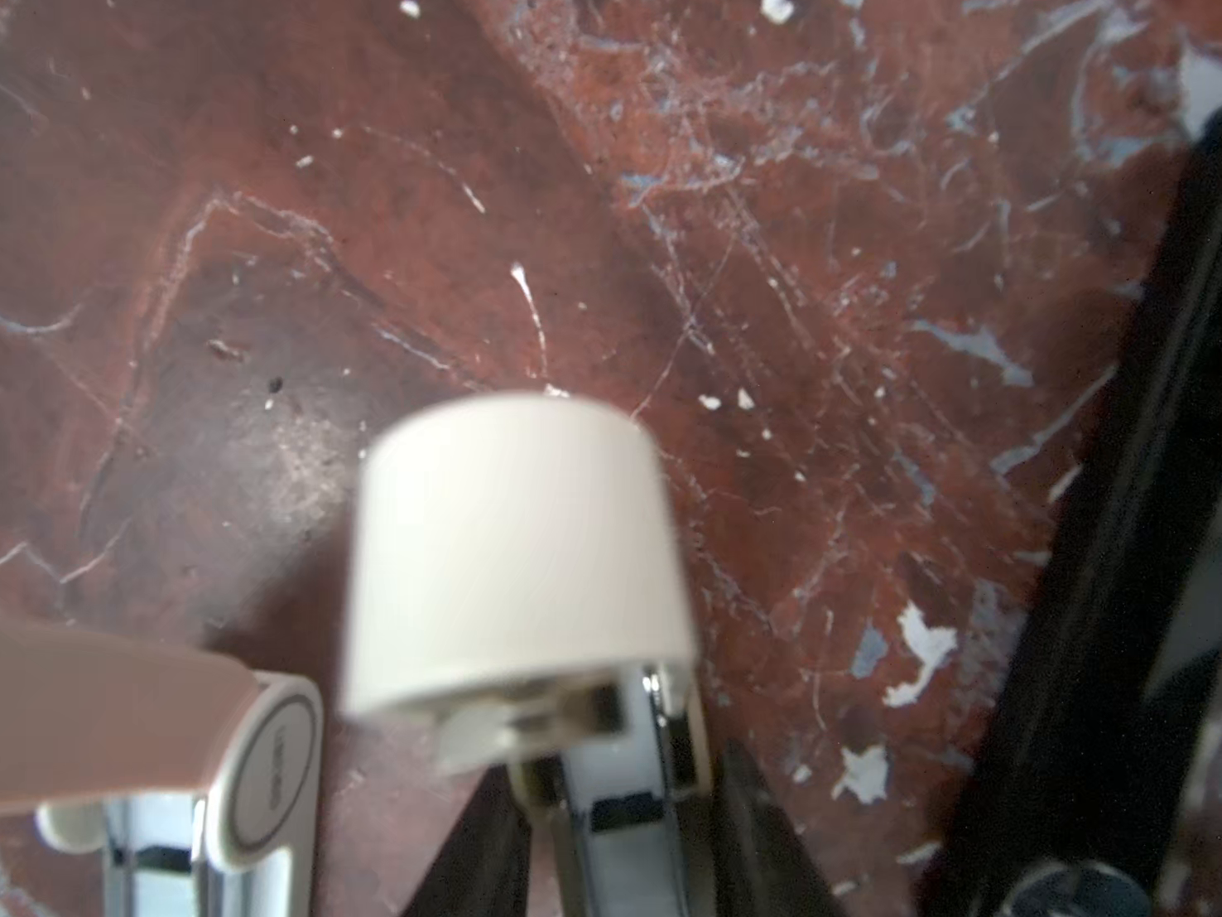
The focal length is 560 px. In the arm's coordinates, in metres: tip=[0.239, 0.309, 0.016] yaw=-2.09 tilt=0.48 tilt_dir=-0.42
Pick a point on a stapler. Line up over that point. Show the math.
Stapler: at (1218, 457)
Going straight down, the gripper lands at: (608, 762)
Offset right in the image ≈ 0.095 m
Offset up in the image ≈ 0.047 m
Image right, in the arm's axes = (cos(yaw), sin(yaw)) = (cos(-2.09), sin(-2.09)) = (-0.496, -0.868)
Image up, in the arm's axes = (-sin(yaw), cos(yaw)) = (0.868, -0.496)
Move = offset right × image right + offset up × image up = 0.095 × (-0.496, -0.868) + 0.047 × (0.868, -0.496) = (-0.006, -0.106) m
New position = tip + move = (0.239, 0.309) + (-0.006, -0.106) = (0.233, 0.203) m
Length of the move = √((-0.006)² + (-0.106)²) = 0.106 m
Lined up before moving (within 0.02 m)? 0.106 ≥ 0.02, so no
